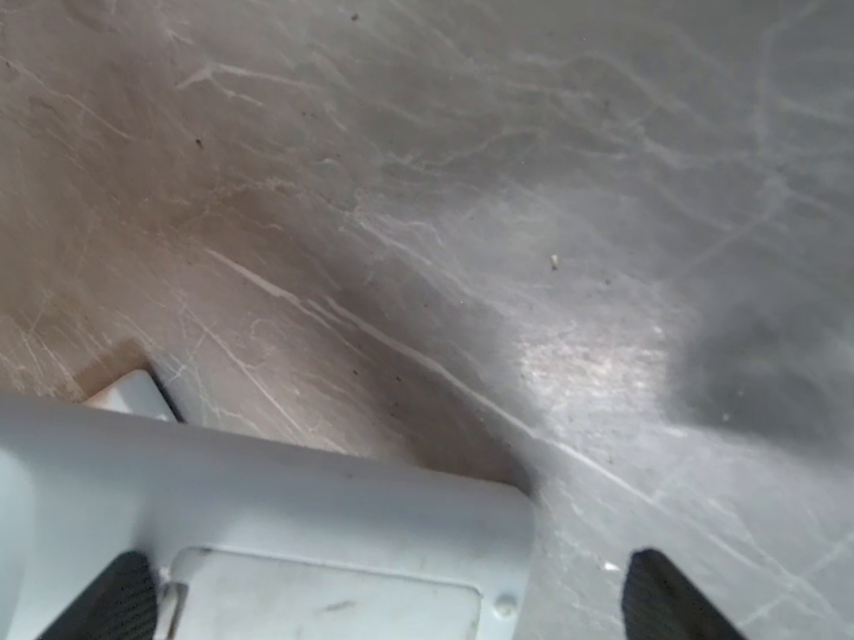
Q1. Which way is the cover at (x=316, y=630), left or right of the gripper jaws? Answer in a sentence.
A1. To reach the cover, the hand has to go left.

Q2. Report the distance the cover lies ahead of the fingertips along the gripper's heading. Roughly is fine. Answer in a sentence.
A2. Along the tool axis, the cover sits beyond the tool tip by 6 mm.

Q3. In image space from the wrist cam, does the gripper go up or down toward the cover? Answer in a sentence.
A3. To point straight at the cover, the robot's hand shifts in its camera picture down.

